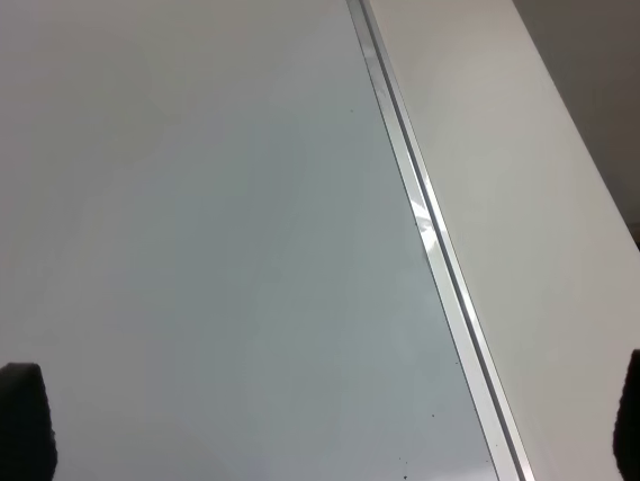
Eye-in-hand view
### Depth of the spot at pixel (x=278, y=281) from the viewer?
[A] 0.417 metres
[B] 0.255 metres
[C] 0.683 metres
A

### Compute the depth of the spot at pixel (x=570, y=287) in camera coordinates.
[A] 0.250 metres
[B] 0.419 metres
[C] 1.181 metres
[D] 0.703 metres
B

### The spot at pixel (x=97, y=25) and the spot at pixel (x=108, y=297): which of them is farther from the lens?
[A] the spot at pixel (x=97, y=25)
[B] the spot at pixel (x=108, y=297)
A

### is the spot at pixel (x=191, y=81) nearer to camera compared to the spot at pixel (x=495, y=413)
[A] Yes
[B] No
B

